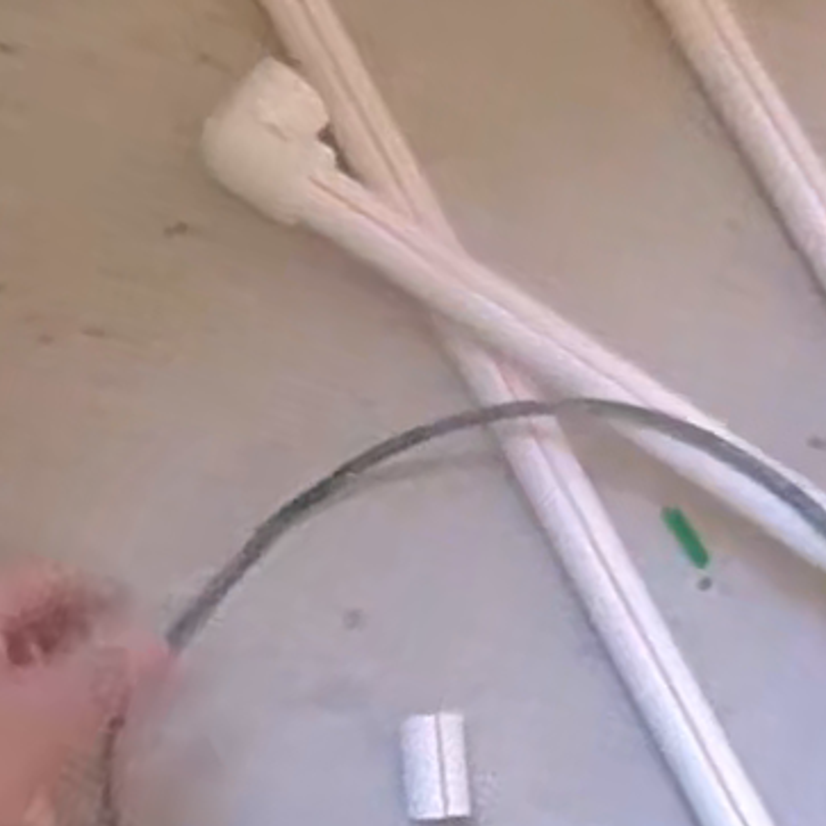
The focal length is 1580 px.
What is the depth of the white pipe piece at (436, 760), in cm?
60.1
